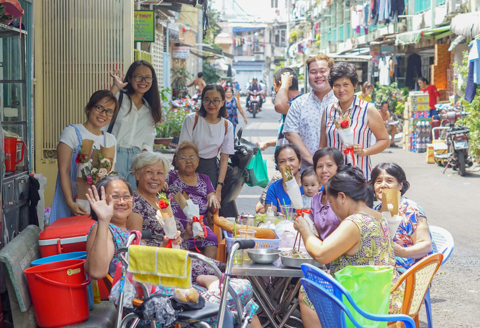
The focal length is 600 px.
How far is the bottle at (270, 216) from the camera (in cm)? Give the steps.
Edges: (271, 205), (271, 223)
Real size ≈ 13.7 cm
Apparent size = 223 − 205 = 18 px
Distance from the camera = focal length × real size / apparent size = 600 × 13.7 / 18 = 456.7 cm
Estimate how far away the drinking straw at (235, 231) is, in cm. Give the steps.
Edges: (235, 218), (235, 241)
Real size ≈ 16.1 cm
Apparent size = 241 − 218 = 23 px
Distance from the camera = focal length × real size / apparent size = 600 × 16.1 / 23 = 420.0 cm
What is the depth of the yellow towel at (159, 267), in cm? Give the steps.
Edges: (128, 263), (191, 269)
Real size ≈ 32.7 cm
Apparent size = √((191 − 128)² + (269 − 263)²) = 63 px
Distance from the camera = focal length × real size / apparent size = 600 × 32.7 / 63 = 311.4 cm
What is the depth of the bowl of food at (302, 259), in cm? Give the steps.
Edges: (282, 264), (322, 264)
Real size ≈ 25.2 cm
Apparent size = 322 − 282 = 40 px
Distance from the camera = focal length × real size / apparent size = 600 × 25.2 / 40 = 378.0 cm
